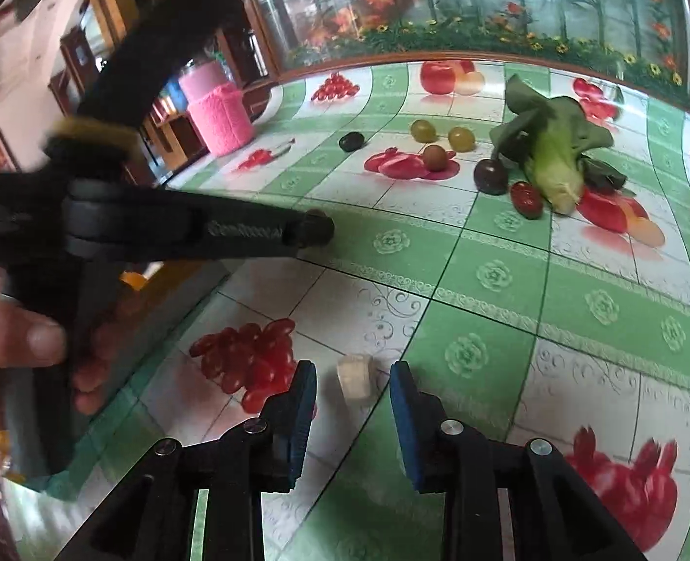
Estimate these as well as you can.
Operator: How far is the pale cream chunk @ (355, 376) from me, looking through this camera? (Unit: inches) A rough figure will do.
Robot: 4 in.
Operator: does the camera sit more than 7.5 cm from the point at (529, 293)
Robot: Yes.
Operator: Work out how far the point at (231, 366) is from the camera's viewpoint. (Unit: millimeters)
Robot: 154 mm.
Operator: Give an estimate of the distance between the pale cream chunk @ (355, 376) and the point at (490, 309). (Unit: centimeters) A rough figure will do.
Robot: 8 cm.
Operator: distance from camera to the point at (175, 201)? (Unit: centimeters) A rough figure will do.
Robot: 6 cm.
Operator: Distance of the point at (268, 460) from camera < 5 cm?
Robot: No.
